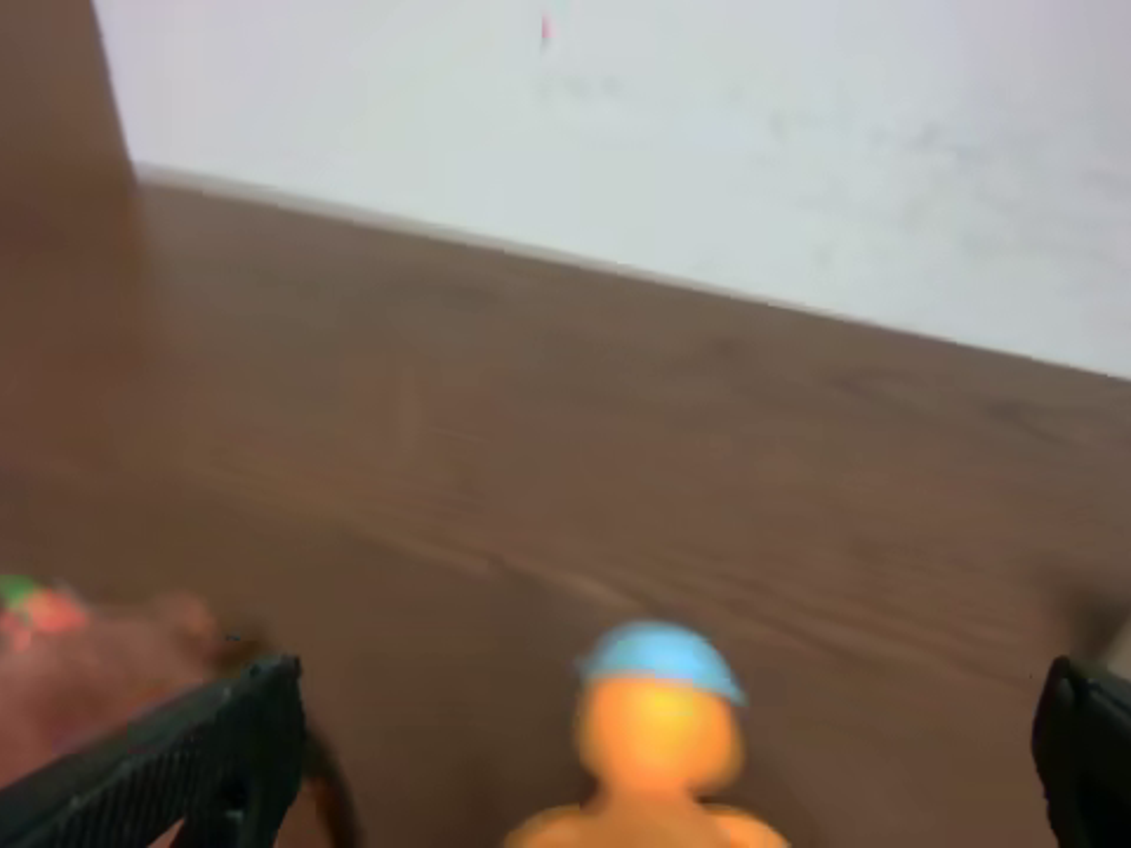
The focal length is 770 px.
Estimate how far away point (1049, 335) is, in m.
0.577
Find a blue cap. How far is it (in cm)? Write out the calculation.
Position in the image: (646, 648)
Edges: (598, 646), (726, 668)
Size in the image = √((726 − 598)² + (668 − 646)²) = 130 px
Actual size ≈ 4.2 cm
Distance from the camera = focal length × actual size / size in the image = 770 × 4.2 / 130 = 24.9 cm
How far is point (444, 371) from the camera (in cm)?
45.3
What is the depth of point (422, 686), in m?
0.276
